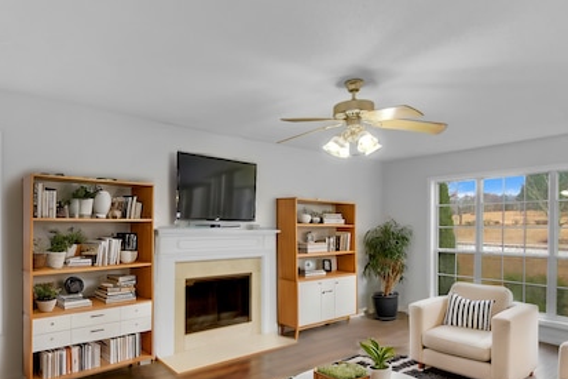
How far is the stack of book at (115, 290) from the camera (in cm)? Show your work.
Edge pixels: (95, 289), (136, 289)
Real span ~ 36.9 cm
Span in the image = 136 - 95 = 41 px
Focal length ~ 390 px
Distance = focal length * real span / span in the image = 390 * 36.9 / 41 = 351.0 cm
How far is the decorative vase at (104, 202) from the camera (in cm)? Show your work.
Edge pixels: (104, 189), (104, 218)
Real span ~ 25.0 cm
Span in the image = 218 - 189 = 29 px
Distance = focal length * real span / span in the image = 390 * 25.0 / 29 = 336.2 cm
